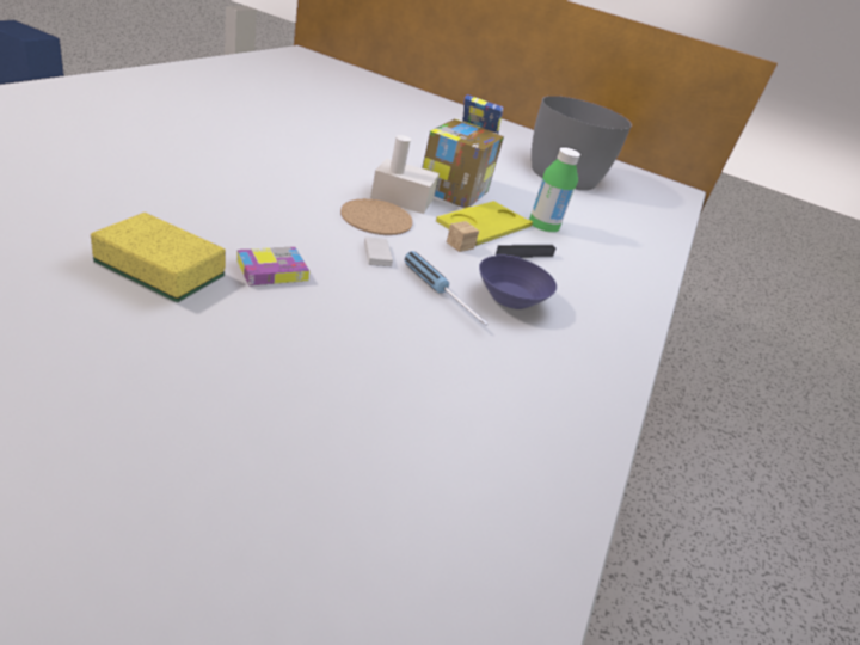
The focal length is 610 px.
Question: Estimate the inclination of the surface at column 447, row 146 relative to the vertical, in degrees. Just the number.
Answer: 0

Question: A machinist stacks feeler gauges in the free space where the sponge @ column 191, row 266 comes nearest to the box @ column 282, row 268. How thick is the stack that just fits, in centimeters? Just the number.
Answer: 1.9

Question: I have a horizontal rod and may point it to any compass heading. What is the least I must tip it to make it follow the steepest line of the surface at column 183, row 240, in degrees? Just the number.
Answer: 0

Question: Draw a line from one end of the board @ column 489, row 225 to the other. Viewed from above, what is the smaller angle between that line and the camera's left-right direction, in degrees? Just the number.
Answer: 47

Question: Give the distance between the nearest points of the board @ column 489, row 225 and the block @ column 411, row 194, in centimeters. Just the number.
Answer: 2.4

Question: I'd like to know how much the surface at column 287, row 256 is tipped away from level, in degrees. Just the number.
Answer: 0

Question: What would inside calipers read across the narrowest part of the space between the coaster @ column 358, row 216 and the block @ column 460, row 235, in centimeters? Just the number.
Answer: 5.3

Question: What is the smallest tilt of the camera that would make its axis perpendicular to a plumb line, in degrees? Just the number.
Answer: 34

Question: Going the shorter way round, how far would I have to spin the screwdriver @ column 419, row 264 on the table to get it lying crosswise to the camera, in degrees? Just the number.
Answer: 53

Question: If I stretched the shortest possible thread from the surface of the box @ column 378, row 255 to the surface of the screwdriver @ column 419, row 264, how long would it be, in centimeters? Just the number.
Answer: 1.5

